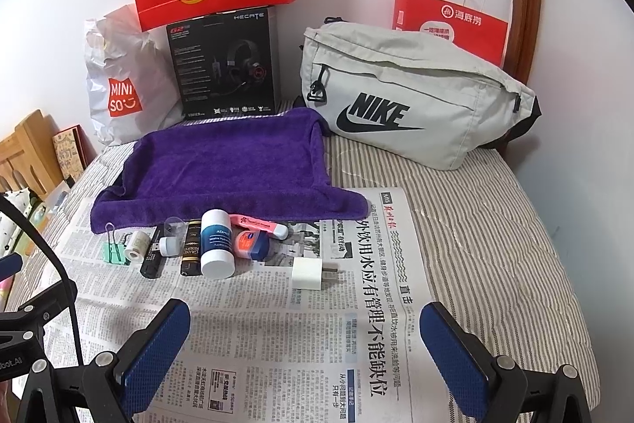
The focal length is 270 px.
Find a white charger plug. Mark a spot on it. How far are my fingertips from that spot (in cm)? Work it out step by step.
Where the fingertips would meet: at (308, 298), depth ≈ 12.9 cm
White charger plug: at (309, 273), depth ≈ 25.5 cm
Ahead = object depth − fingertip depth = 25.5 − 12.9 = 12.6 cm
Right of the fingertips ≈ 0.2 cm
Down from the fingertips ≈ 1.1 cm
Distance = √(ahead² + right² + down²) = √(12.6² + 0.2² + 1.1²) = 12.6 cm
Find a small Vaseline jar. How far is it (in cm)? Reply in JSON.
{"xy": [251, 245], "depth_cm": 28.4}
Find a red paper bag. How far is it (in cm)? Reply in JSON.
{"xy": [449, 25], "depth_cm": 34.7}
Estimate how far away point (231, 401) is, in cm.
19.0
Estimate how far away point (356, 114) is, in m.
0.403
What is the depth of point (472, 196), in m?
0.358
